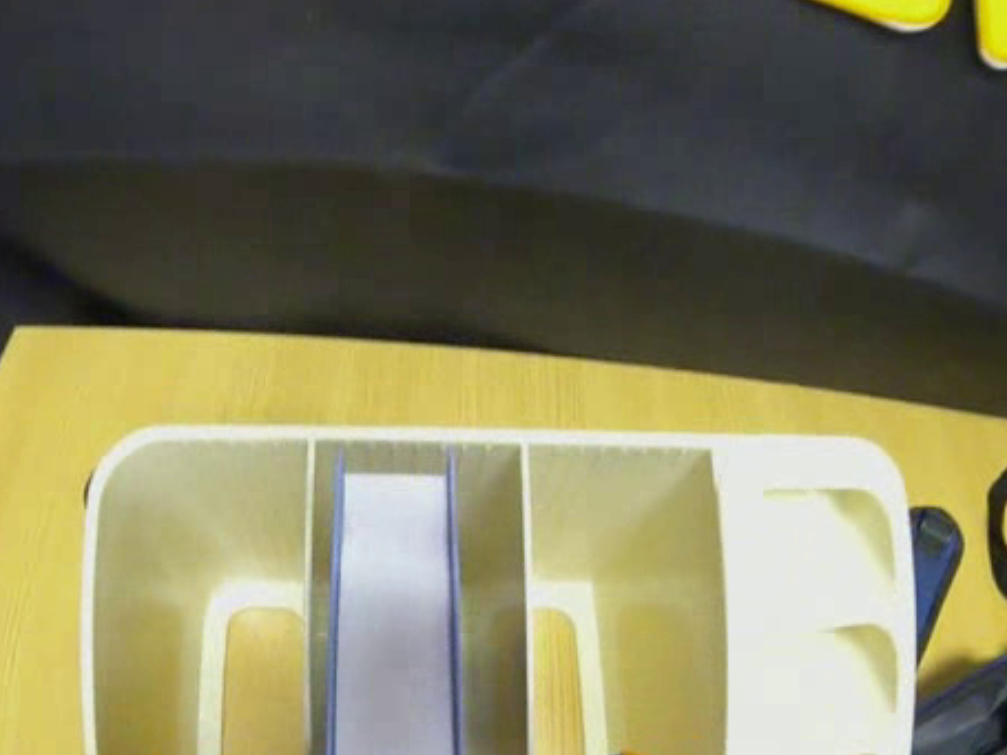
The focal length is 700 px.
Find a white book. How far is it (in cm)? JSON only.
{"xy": [390, 565], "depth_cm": 17.2}
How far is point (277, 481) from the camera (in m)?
0.275
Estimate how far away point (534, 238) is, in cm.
37.4
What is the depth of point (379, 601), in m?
0.168
